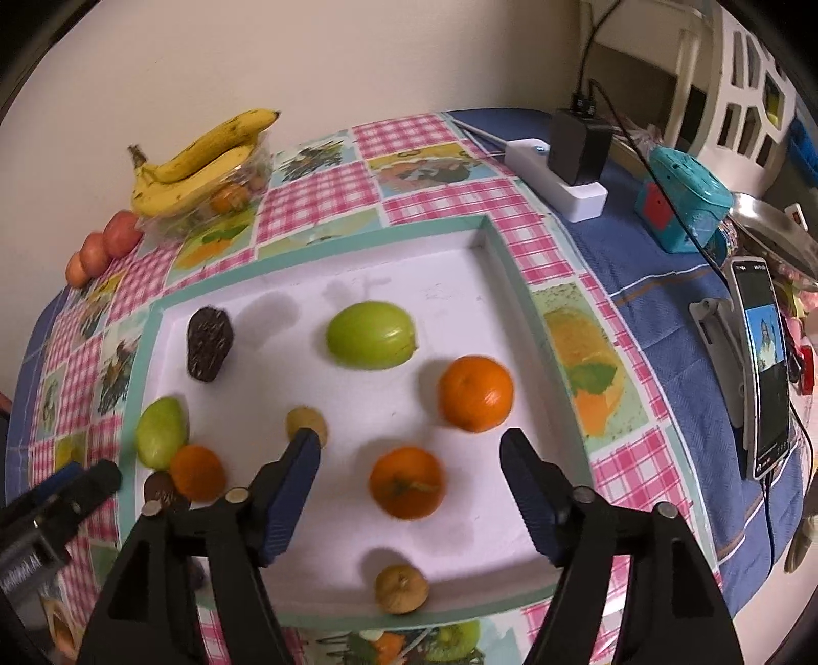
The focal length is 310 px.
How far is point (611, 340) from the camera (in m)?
0.179
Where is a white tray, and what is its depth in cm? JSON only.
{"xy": [460, 287], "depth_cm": 20.8}
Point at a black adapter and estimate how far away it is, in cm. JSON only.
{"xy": [578, 149], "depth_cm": 18.8}
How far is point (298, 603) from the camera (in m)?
0.124
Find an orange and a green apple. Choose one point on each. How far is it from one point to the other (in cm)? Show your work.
Orange: at (407, 481), depth: about 12.5 cm
Green apple: at (371, 335), depth: about 15.9 cm
Gap across the image: about 6.5 cm
Depth gap = 15.9 - 12.5 = 3.4 cm
Distance = sqrt(gap across the image^2 + depth gap^2) = sqrt(6.5^2 + 3.4^2) = 7.3 cm
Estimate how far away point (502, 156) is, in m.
0.297
